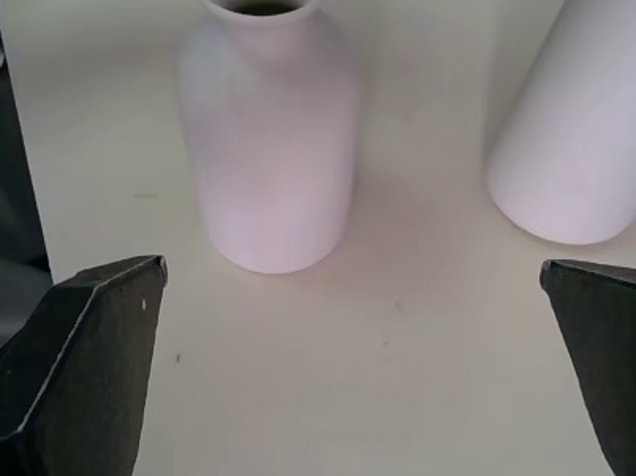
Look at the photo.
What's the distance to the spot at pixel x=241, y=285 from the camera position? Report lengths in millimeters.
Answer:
301 millimeters
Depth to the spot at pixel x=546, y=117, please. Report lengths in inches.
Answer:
11.0 inches
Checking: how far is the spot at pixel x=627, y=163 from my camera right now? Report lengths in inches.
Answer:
10.9 inches
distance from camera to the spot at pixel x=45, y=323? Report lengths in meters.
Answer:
0.070 meters
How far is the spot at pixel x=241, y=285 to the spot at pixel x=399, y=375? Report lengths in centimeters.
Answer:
8.5 centimeters
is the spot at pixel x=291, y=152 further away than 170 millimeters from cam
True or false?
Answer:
True
